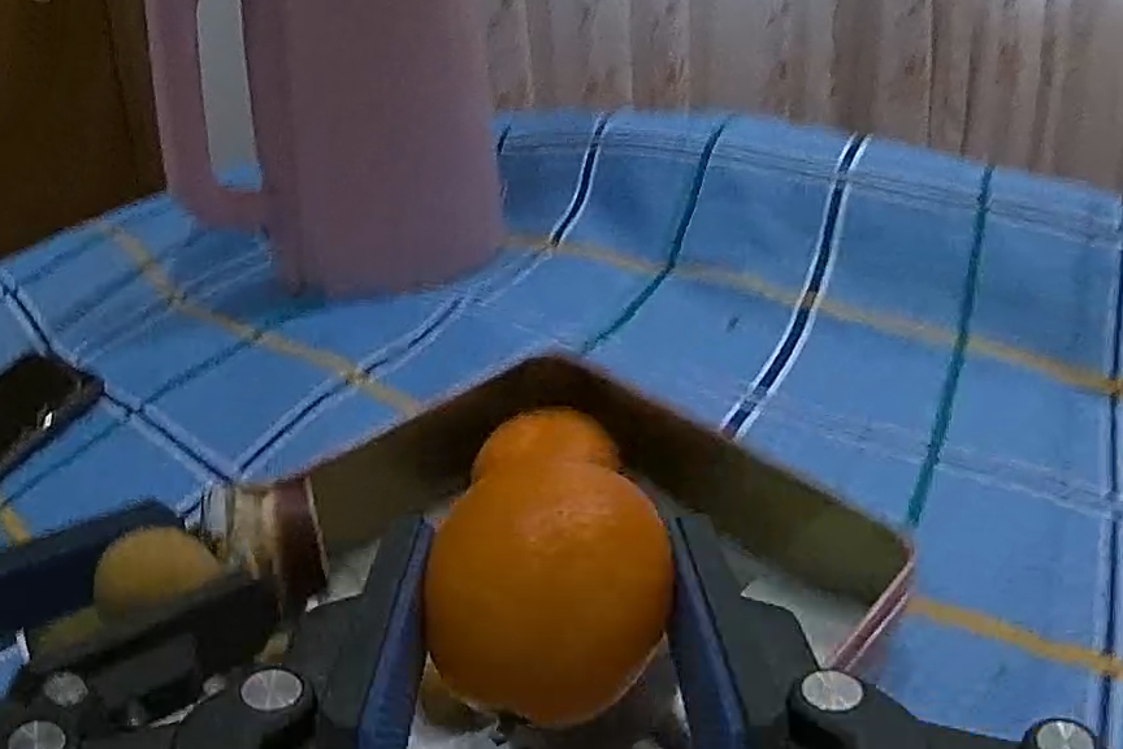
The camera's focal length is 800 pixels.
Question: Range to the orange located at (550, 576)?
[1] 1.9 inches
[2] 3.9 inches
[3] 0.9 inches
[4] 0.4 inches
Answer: [2] 3.9 inches

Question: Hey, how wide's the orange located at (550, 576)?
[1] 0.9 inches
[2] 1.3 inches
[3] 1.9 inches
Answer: [2] 1.3 inches

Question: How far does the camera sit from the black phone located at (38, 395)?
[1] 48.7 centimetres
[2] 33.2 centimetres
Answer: [2] 33.2 centimetres

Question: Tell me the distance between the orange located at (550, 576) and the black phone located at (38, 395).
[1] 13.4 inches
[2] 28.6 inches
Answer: [1] 13.4 inches

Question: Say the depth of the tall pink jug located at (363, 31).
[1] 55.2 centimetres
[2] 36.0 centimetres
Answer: [2] 36.0 centimetres

